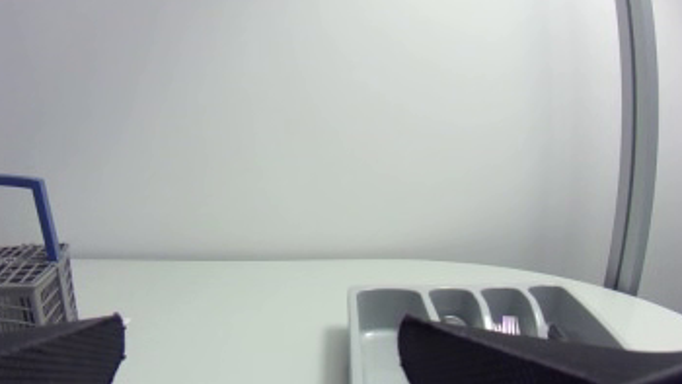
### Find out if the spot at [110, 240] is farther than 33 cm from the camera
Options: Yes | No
Yes

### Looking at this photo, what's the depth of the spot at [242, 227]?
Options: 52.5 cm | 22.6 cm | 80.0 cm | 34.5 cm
80.0 cm

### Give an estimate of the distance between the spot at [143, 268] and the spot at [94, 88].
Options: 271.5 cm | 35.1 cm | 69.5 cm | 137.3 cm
35.1 cm

